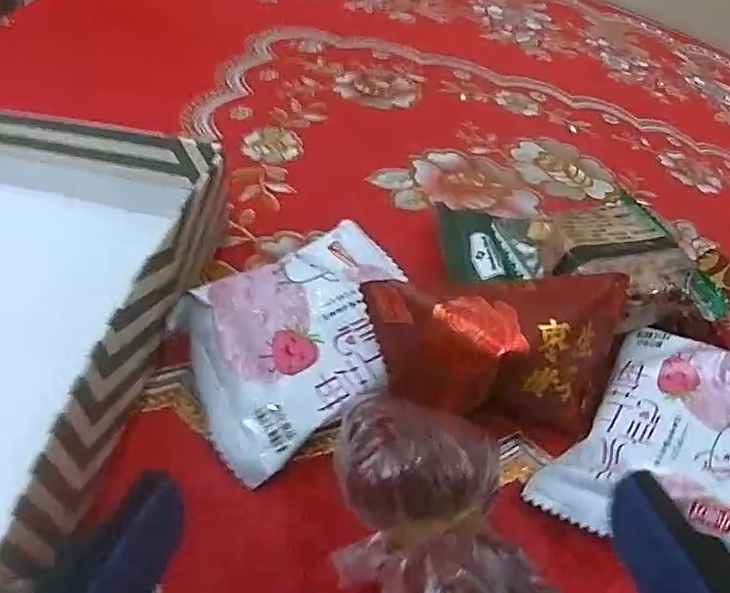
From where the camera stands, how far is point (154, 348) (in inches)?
6.03

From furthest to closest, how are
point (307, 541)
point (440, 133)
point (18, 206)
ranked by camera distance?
point (440, 133) > point (18, 206) > point (307, 541)

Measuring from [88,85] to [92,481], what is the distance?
228mm

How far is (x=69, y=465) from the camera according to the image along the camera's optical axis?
11.1 centimetres

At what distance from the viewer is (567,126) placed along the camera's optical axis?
0.303 metres

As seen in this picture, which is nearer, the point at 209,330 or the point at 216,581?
the point at 216,581

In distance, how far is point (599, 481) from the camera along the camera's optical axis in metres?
0.137

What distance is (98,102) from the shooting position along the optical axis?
0.252 m

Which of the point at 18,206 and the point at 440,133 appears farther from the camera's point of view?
the point at 440,133

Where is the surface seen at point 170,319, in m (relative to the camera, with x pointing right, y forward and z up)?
(-0.056, 0.155, -0.006)

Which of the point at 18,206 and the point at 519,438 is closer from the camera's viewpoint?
the point at 519,438

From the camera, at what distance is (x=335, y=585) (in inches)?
5.00

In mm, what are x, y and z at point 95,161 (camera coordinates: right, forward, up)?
(-99, 183, 50)

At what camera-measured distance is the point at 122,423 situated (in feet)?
0.462

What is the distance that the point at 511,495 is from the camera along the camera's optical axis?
15.0 centimetres

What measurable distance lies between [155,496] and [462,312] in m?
0.086

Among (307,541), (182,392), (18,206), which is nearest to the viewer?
(307,541)

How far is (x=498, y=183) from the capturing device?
9.77 inches

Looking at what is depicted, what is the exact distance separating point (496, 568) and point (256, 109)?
232 millimetres

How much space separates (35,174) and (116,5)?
0.755ft

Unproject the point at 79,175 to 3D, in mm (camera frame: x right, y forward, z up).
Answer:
(-108, 188, 46)

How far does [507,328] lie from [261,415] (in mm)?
67

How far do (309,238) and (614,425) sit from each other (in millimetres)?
125
